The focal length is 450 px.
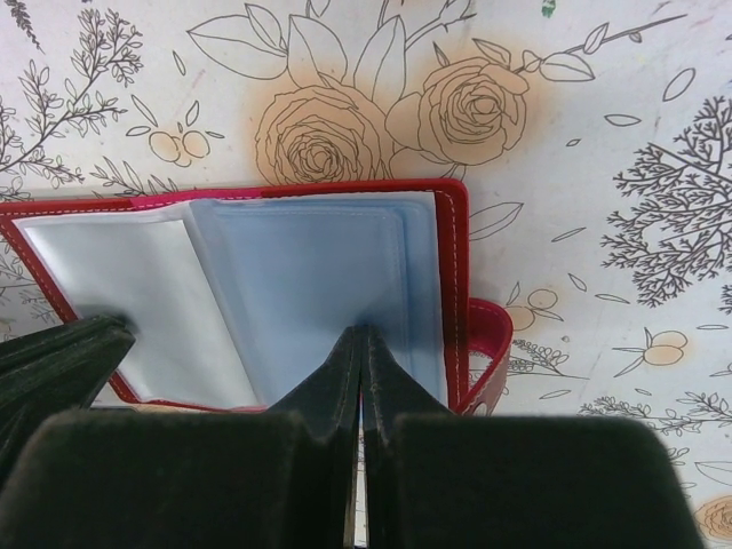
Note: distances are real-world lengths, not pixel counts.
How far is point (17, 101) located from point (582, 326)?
0.606 ft

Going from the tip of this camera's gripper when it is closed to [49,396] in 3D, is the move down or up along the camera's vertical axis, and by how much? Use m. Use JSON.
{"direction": "down", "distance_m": 0.019}

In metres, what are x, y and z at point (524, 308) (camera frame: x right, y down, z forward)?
(0.050, 0.009, 0.141)

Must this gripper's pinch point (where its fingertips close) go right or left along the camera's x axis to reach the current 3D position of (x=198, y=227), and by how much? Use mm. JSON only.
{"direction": "left", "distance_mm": 52}

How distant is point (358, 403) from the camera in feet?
0.308

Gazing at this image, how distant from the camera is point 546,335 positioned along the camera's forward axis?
0.145m

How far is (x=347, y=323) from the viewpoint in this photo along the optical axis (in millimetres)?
151

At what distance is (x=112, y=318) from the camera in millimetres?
172

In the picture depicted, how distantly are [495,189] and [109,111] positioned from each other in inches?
4.39

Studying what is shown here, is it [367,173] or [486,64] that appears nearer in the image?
[486,64]

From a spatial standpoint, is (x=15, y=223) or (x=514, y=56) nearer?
(x=514, y=56)

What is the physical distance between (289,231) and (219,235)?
2.5 cm

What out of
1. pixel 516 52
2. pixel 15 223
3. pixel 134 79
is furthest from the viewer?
pixel 15 223

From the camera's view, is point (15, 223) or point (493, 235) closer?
point (493, 235)

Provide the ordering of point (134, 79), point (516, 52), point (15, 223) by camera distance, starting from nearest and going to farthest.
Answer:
point (516, 52)
point (134, 79)
point (15, 223)

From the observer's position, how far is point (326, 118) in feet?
0.384

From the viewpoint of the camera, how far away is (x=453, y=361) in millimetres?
153

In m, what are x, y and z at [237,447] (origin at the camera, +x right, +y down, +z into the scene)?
(-0.009, 0.012, 0.032)

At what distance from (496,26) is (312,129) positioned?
0.051 metres

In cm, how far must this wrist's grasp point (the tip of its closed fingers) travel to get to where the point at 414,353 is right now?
1.9

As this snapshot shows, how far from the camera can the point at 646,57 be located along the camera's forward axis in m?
0.096

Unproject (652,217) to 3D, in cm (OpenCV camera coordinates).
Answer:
(7.5, -1.6, 11.6)

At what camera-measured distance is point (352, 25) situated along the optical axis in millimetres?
103

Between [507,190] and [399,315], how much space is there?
0.051 metres

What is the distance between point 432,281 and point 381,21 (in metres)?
0.070

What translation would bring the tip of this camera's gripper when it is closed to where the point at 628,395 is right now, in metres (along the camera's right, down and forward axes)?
(0.092, 0.020, 0.005)

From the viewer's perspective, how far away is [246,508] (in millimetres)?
30
